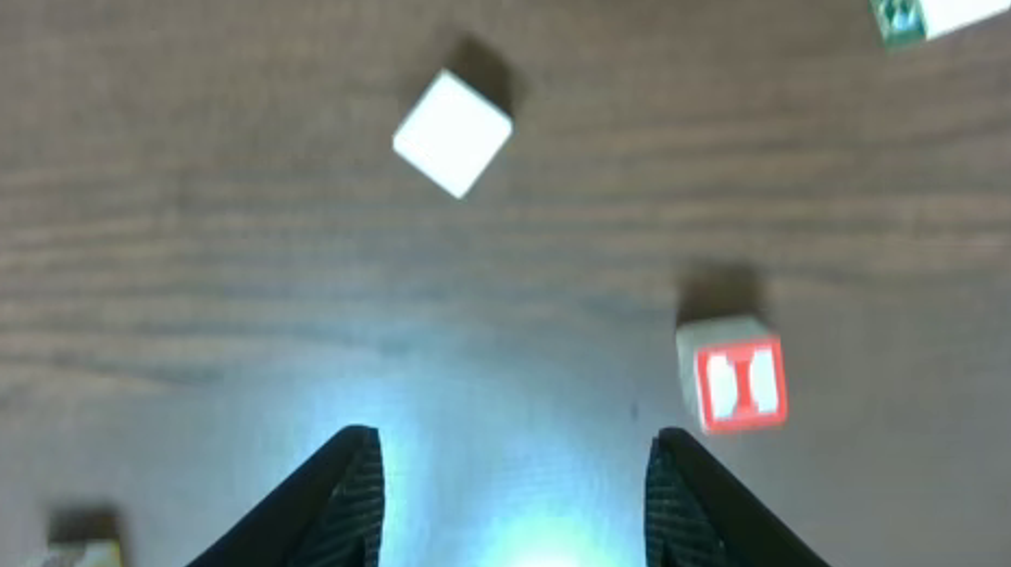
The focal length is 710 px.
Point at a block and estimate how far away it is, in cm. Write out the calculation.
Pixel: (455, 127)
Opposite edges: (423, 173), (480, 96)
Apparent span = √((480 - 423)² + (173 - 96)²) = 96 px
Physical span ≈ 3.2 cm
Depth = focal length × physical span / apparent span = 710 × 3.2 / 96 = 23.7 cm
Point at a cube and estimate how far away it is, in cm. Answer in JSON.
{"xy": [727, 346], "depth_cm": 24.4}
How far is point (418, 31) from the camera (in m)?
0.262
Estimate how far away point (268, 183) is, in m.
0.268
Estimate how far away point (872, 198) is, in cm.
26.6
